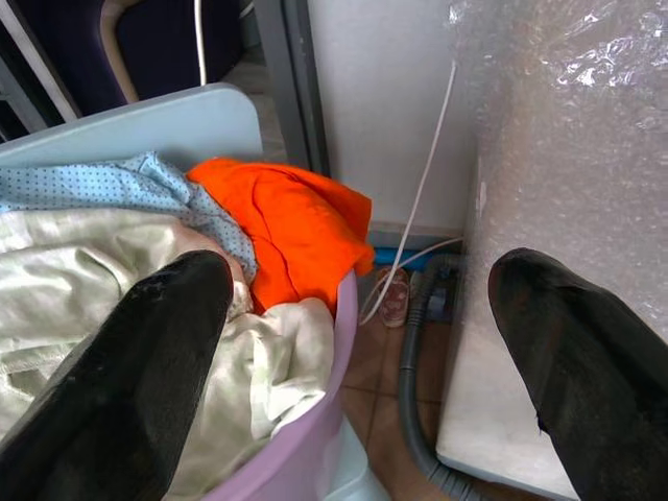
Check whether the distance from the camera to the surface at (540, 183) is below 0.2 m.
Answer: no
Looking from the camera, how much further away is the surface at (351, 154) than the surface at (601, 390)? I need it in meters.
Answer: 0.881 m
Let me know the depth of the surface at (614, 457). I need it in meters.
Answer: 0.062 m
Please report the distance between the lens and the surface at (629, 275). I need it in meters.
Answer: 0.254 m
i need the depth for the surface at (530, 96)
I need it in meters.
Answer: 0.231 m
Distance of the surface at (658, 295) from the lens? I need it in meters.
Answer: 0.250 m
